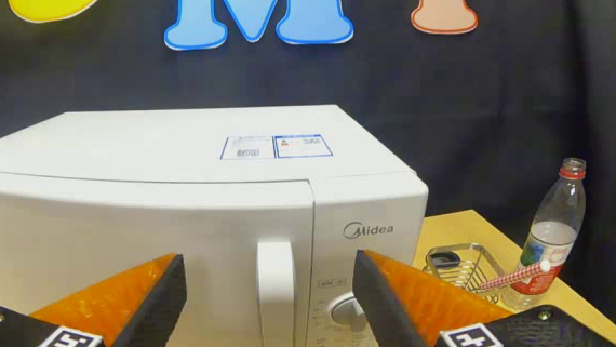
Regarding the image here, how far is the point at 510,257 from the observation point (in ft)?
1.405

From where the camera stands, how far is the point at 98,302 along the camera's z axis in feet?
0.330

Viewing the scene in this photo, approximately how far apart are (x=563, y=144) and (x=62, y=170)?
829 mm

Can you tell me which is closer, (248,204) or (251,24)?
(248,204)

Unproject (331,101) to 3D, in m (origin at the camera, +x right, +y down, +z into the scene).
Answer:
(0.043, -0.146, 0.617)

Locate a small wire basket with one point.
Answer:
[462,264]

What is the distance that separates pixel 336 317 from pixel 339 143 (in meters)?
0.148

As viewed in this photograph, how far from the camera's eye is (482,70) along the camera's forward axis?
0.614 m

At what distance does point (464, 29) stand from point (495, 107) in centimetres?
18.7

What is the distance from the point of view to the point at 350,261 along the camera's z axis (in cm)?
20.7

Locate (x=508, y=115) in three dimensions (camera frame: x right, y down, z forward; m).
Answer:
(0.409, -0.117, 0.627)

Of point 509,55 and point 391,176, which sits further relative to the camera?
point 509,55

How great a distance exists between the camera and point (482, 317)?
0.097 meters

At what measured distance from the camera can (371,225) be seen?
196 millimetres

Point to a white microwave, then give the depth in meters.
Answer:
(135, 224), 0.176 meters

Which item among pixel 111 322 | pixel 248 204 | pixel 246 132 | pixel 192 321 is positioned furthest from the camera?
pixel 246 132

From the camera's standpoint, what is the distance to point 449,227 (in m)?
0.533

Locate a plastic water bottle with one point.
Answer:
(554, 232)

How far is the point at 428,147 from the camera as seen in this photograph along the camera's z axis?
0.643 meters

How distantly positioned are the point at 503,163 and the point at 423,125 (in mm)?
209
